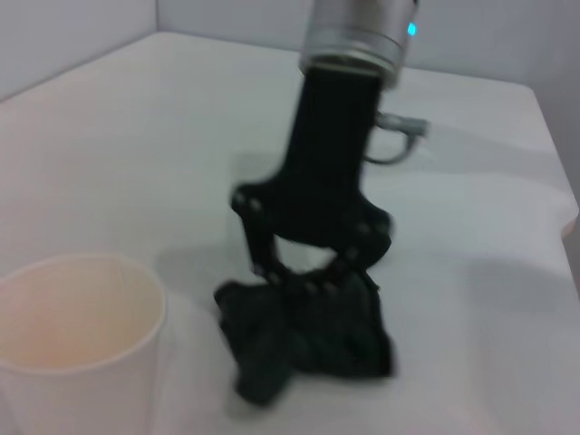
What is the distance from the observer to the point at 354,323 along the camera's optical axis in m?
0.311

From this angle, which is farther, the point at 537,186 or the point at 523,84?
the point at 523,84

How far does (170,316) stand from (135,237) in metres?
0.090

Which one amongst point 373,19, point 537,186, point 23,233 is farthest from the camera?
point 537,186

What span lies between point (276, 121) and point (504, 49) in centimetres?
39.7

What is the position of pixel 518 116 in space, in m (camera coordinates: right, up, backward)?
(0.298, 0.132, -0.708)

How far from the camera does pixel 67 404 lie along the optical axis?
203mm

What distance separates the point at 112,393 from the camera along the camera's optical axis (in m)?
0.210

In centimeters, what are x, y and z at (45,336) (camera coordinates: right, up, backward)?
(-10.5, -5.2, -24.7)

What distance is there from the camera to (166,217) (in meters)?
0.432

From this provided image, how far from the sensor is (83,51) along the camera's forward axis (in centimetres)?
71.9

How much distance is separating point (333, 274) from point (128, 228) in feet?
0.579

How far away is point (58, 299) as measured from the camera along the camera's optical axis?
247mm

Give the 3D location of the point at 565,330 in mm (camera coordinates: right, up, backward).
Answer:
(183, -72, -362)

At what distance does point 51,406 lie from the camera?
7.94 inches

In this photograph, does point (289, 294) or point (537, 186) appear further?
point (537, 186)

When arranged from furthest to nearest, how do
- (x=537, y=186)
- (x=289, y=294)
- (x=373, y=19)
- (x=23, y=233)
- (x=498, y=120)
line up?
(x=498, y=120)
(x=537, y=186)
(x=23, y=233)
(x=289, y=294)
(x=373, y=19)

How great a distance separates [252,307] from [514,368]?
15.9 centimetres

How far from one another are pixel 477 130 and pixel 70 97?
46.7cm

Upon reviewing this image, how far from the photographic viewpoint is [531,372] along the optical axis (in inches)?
12.86

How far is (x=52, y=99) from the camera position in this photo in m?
0.614

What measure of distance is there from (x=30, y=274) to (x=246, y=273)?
0.166m
